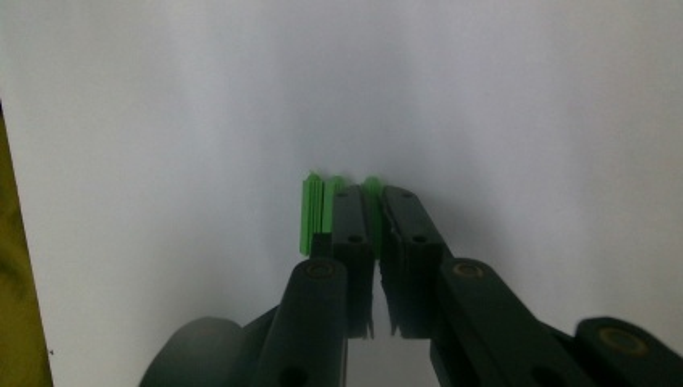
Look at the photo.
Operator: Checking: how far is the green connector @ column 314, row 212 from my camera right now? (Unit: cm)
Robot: Close to 9.9 centimeters.
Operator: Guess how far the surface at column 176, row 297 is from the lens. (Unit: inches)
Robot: I'd say 5.1 inches.
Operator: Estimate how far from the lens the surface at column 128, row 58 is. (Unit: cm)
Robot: It's roughly 12.8 centimeters from the lens.
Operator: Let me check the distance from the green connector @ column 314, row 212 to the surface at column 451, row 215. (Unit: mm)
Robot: roughly 42 millimeters
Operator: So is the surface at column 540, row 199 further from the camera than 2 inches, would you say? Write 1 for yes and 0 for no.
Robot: 1
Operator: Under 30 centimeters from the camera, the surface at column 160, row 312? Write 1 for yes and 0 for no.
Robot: 1
